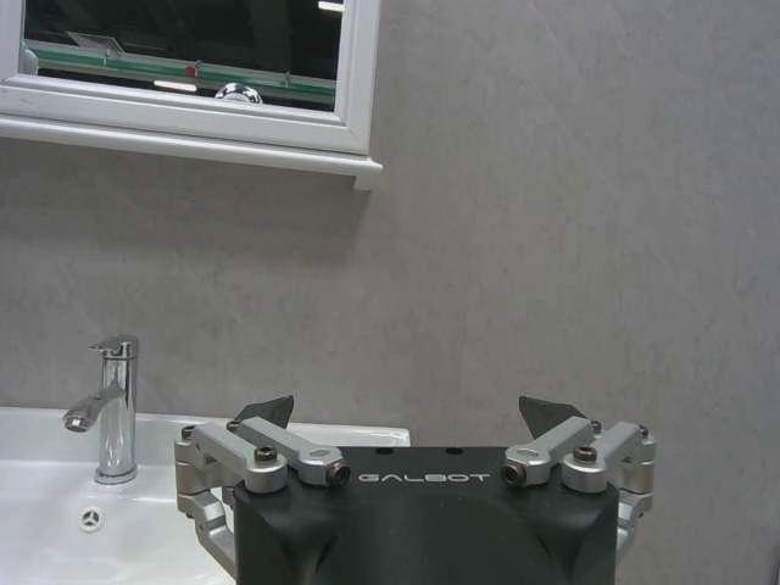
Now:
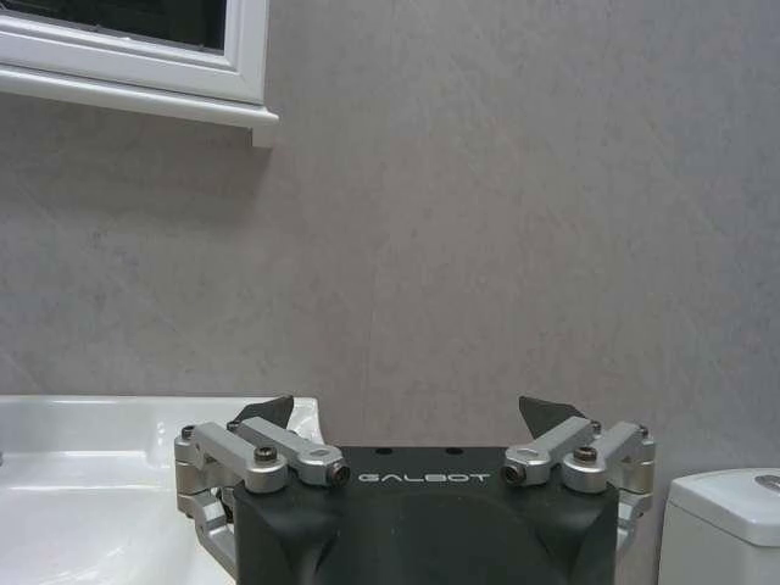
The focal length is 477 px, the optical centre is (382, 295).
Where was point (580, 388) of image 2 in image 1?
[679, 429]
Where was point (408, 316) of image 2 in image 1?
[499, 351]
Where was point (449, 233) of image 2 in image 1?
[540, 269]
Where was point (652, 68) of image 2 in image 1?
[764, 94]
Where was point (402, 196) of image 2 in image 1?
[495, 234]
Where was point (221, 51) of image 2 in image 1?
[332, 109]
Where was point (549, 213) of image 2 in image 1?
[645, 249]
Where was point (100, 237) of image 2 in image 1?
[219, 274]
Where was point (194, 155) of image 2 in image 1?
[301, 199]
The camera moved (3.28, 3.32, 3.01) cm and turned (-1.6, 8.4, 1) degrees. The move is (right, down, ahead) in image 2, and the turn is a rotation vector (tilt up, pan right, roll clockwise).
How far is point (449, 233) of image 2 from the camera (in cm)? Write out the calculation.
Match in image 1: (540, 269)
Lens distortion: small
With the camera's turn undone = (540, 269) rotated by (1.6, -8.4, -1) degrees = (465, 255)
Disparity in y = 255 - 233 = 22 px
Pixels from centre = 255 - 295 = -40 px
Depth = (focal length · move down - pixels from centre · move ahead) / disparity = (477 · 3.32 - (-40) · 3.01) / 22 = (1583.64 - (-120.4)) / 22 = 1704.04 / 22 = 77.5 cm
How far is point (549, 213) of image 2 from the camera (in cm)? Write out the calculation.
Match in image 1: (645, 249)
Lens distortion: small
With the camera's turn undone = (645, 249) rotated by (1.6, -8.4, -1) degrees = (560, 235)
Disparity in y = 235 - 213 = 22 px
Pixels from centre = 235 - 295 = -60 px
Depth = (focal length · move down - pixels from centre · move ahead) / disparity = (477 · 3.32 - (-60) · 3.01) / 22 = (1583.64 - (-180.6)) / 22 = 1764.24 / 22 = 80.2 cm
